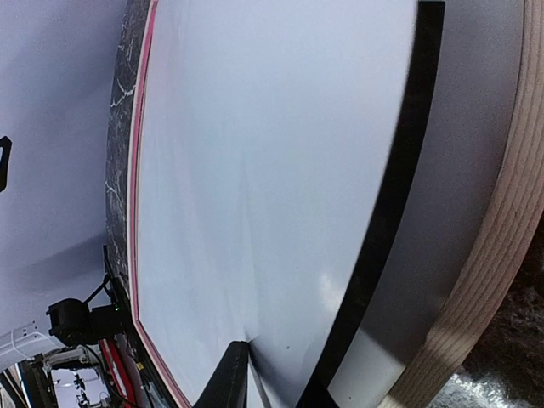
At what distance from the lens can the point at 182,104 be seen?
0.683ft

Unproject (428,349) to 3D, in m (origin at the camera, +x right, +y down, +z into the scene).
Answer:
(0.059, 0.052, 0.084)

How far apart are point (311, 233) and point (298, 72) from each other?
6.9 cm

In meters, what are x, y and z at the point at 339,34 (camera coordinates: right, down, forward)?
(0.030, -0.067, 0.099)

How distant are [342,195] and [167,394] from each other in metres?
0.429

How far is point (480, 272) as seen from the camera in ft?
0.239

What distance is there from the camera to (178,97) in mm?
213

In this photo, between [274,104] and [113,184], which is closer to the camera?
[274,104]

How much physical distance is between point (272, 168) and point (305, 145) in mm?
22

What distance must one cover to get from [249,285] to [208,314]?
0.212 feet

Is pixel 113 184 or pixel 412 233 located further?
pixel 113 184

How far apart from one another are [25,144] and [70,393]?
3998mm

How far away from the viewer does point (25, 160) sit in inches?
18.16

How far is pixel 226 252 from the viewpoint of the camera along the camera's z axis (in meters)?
0.171

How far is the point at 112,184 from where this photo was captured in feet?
1.590

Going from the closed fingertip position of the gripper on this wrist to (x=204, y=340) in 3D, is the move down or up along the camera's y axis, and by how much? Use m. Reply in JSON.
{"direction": "down", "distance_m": 0.054}

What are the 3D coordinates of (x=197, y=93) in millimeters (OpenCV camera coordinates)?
(-46, -77, 188)

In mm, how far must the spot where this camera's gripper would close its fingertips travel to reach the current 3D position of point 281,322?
43

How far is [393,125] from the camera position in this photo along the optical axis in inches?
3.39

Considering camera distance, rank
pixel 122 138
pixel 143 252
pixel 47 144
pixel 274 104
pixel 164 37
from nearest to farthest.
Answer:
1. pixel 274 104
2. pixel 164 37
3. pixel 143 252
4. pixel 122 138
5. pixel 47 144

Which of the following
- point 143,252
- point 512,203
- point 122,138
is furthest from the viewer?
point 122,138

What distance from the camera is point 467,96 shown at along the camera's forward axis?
0.071 meters

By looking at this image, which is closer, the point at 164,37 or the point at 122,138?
the point at 164,37

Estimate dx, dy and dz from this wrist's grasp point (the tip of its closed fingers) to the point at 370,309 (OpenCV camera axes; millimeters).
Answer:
(41, -11, 9)

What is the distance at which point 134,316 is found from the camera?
1.225 ft

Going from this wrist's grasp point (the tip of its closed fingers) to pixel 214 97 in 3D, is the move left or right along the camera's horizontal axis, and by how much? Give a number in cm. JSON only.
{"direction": "left", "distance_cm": 3.1}

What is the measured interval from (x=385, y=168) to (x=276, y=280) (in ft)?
0.246
